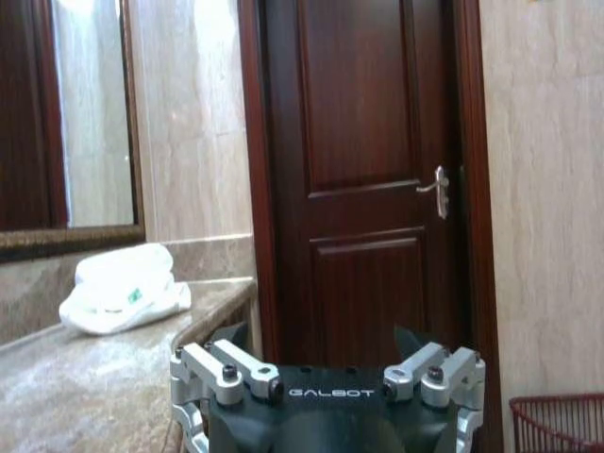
Measured point to point, the spot at (248, 144) and the table at (85, 396) are 814 mm apart.
Measured point to point, the spot at (59, 22) and the spot at (25, 356) are 1113 mm apart.
Measured point to point, the spot at (23, 96) and the spot at (116, 391) are 1467 mm apart.
Measured point to point, the spot at (216, 51) and the spot at (388, 236) are 846 mm apart.
The distance from the camera to the table at (85, 396) is 420 mm.
The spot at (116, 391) sits 427 mm from the camera.
